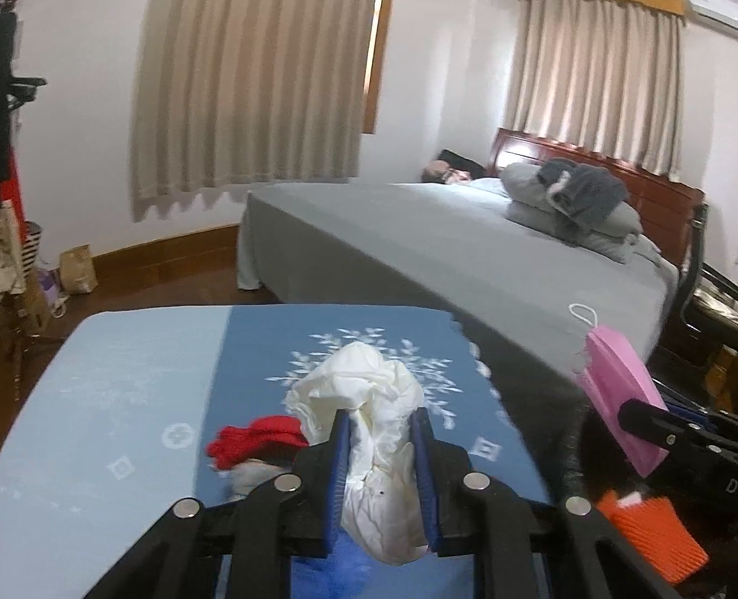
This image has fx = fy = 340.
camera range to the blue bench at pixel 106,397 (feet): 0.9
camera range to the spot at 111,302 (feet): 4.6
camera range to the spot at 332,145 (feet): 7.1
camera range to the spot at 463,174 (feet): 8.7
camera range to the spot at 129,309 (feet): 4.5
